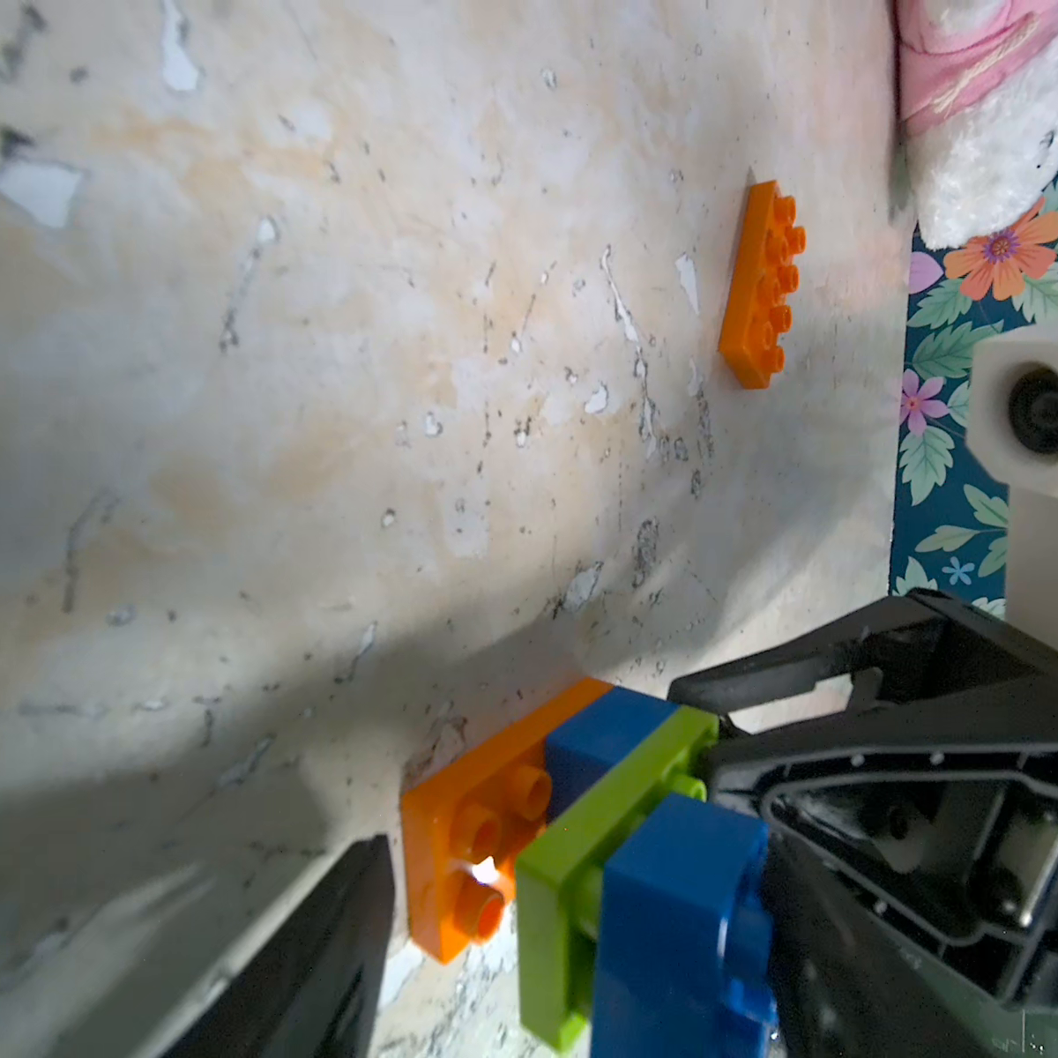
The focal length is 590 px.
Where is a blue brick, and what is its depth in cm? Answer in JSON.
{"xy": [680, 997], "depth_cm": 8.1}
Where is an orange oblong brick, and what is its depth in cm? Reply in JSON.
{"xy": [474, 813], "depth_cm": 10.9}
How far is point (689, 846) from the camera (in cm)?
8.9
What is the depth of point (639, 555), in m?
0.181
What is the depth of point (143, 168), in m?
0.073
